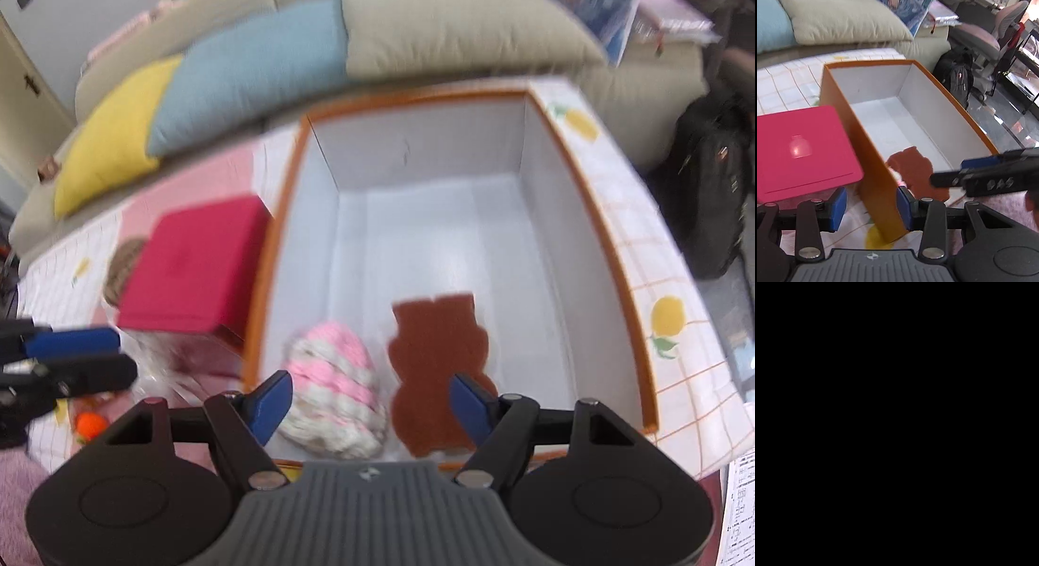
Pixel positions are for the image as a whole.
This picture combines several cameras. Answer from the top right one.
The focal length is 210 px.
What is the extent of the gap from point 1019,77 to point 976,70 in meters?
0.70

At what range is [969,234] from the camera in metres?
0.08

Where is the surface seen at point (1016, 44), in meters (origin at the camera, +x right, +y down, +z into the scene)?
(0.932, -0.723, 1.308)

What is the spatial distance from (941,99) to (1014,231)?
14.68 inches

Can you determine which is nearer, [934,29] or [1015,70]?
[934,29]

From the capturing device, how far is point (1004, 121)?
155.8cm

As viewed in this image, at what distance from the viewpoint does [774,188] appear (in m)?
0.18

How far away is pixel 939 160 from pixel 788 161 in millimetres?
313

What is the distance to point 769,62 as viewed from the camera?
0.47 m

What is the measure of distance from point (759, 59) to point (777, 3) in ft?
0.72

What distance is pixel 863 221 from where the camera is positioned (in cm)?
30.5

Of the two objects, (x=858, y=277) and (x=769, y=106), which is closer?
(x=858, y=277)

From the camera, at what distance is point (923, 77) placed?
44.0 centimetres

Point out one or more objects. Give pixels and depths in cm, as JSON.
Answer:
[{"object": "chair", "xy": [990, 35], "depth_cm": 149.6}, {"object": "pink box", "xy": [801, 150], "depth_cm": 21.4}, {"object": "black backpack", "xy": [956, 74], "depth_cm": 93.9}, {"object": "open orange box", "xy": [868, 156], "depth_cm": 26.5}]

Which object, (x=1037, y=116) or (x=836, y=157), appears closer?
(x=836, y=157)

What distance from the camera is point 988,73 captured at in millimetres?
1569

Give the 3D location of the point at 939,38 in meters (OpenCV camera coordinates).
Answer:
(0.224, -0.518, 0.977)

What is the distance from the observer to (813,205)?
0.305 feet
